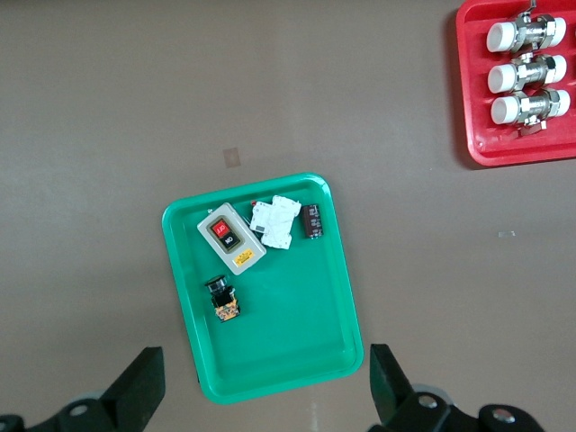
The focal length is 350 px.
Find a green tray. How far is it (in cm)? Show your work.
Pixel: (296, 361)
Opposite edges: (241, 187), (287, 389)
Apparent size = sqrt((287 - 241)^2 + (389 - 187)^2) = 207 px
Actual size ≈ 32.9 cm
Distance from the camera = focal length * actual size / apparent size = 350 * 32.9 / 207 = 55.6 cm
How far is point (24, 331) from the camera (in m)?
0.555
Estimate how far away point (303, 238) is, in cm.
56.3
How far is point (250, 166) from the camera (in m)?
0.556
